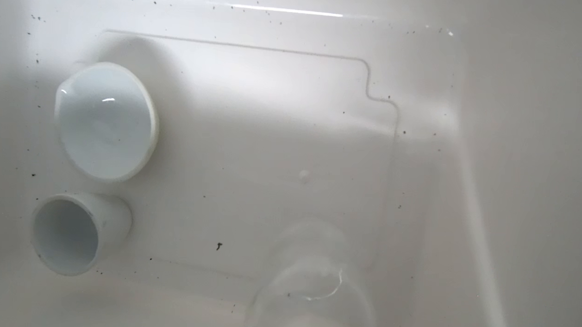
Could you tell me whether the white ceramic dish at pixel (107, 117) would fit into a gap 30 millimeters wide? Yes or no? no
